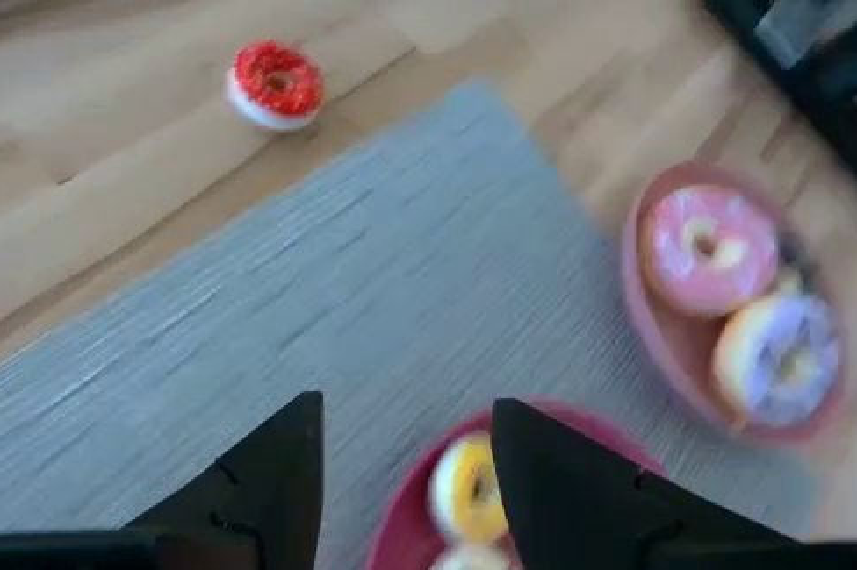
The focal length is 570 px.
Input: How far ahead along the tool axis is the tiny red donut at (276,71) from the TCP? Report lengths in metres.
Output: Approx. 0.224 metres
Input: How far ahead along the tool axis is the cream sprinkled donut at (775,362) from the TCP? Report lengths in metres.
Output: Approx. 0.205 metres
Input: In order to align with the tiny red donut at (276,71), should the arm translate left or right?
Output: Left
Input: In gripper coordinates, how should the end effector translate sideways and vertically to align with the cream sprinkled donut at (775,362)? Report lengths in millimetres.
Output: Right: 228 millimetres, down: 79 millimetres
